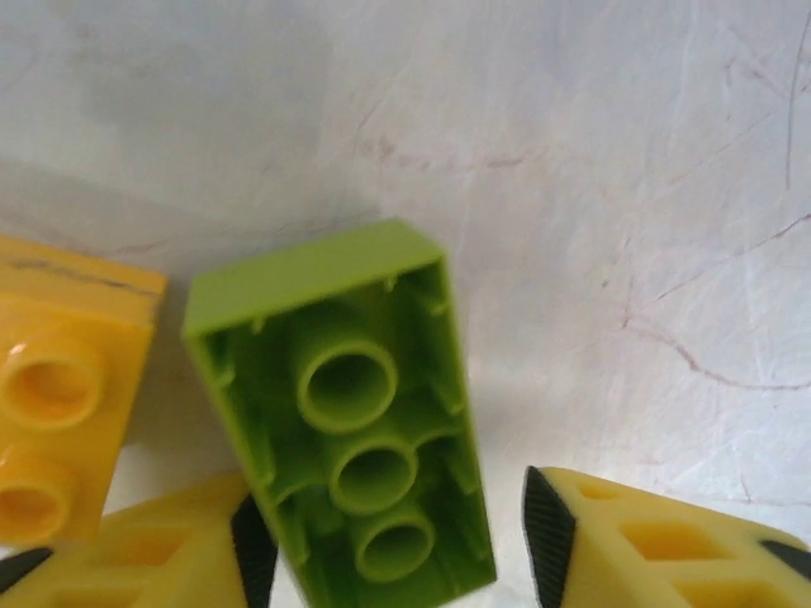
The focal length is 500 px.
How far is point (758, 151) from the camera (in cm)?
9.9
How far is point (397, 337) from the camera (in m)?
0.07
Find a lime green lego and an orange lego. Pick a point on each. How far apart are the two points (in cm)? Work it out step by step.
Lime green lego: at (322, 341), depth: about 6.3 cm
Orange lego: at (77, 313), depth: about 5.5 cm
Offset in the image plane: about 2.6 cm
Depth offset = 6.3 - 5.5 = 0.8 cm
Straight-line distance = sqrt(offset in the image plane^2 + depth offset^2) = sqrt(2.6^2 + 0.8^2) = 2.7 cm
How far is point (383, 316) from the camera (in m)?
0.07
